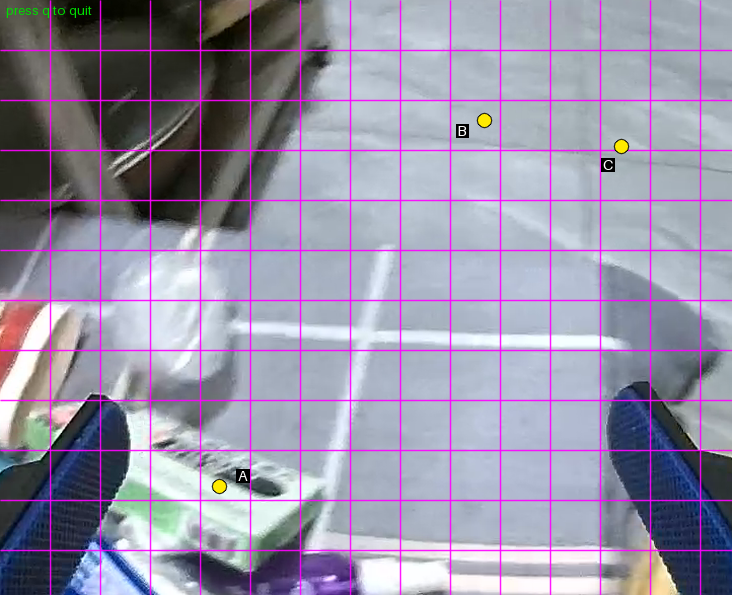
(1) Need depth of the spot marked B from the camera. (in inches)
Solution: 32.4 inches.
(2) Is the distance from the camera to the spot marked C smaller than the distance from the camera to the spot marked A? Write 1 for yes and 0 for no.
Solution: 0
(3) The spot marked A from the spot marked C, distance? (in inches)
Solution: 28.0 inches.
